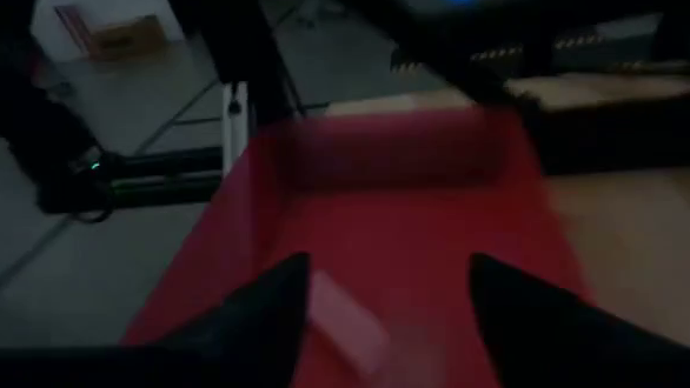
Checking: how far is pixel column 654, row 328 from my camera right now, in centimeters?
Pixel column 654, row 328 sits about 18.6 cm away.
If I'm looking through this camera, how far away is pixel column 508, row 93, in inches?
10.5 in.
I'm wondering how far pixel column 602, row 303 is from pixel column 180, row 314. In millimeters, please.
roughly 219 mm
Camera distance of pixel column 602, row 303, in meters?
I'd say 0.203 m.
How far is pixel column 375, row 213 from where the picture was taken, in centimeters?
It's 29.4 cm away.
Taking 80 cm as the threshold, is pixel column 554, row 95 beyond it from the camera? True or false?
False
